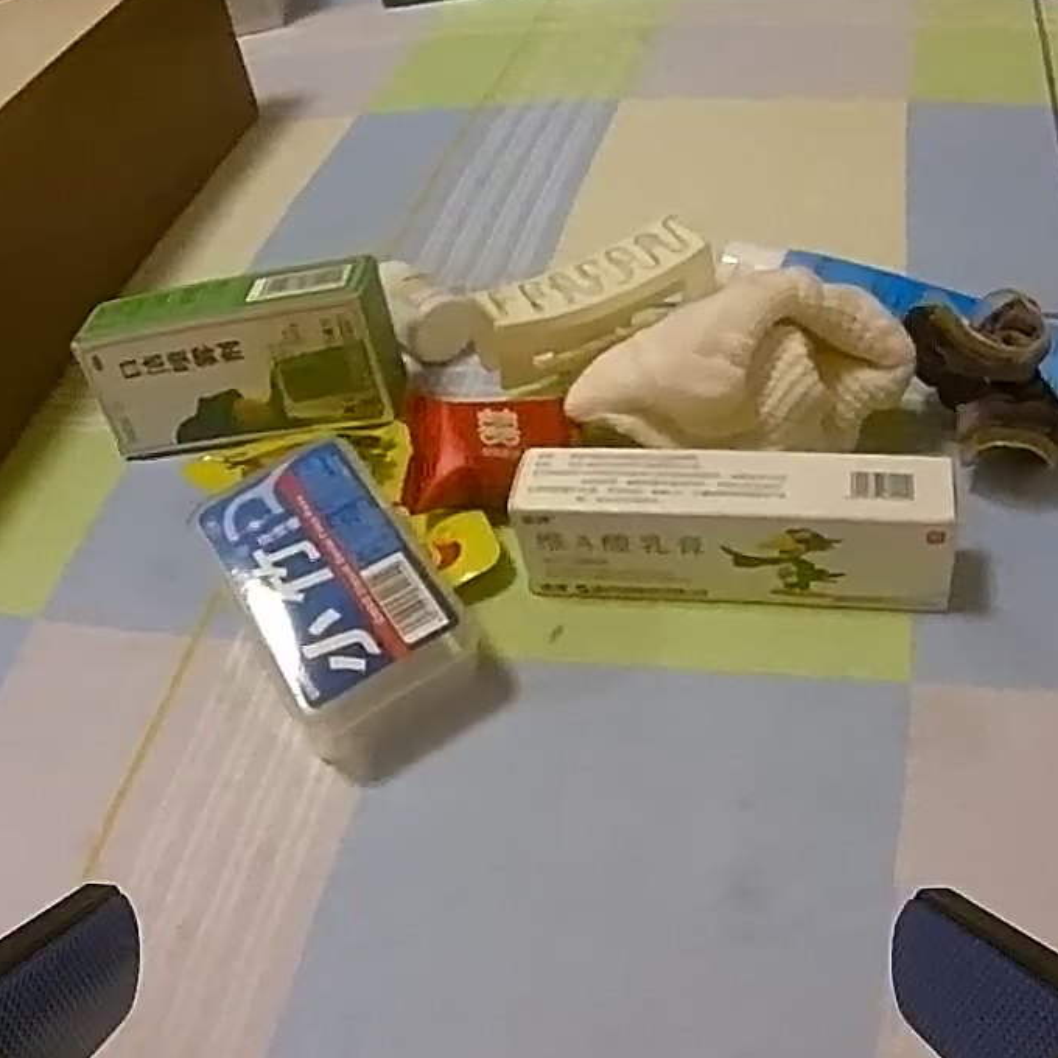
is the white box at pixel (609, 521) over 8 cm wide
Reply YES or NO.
NO

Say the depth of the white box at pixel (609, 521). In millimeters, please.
approximately 309 mm

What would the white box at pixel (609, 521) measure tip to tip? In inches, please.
approximately 4.7 in

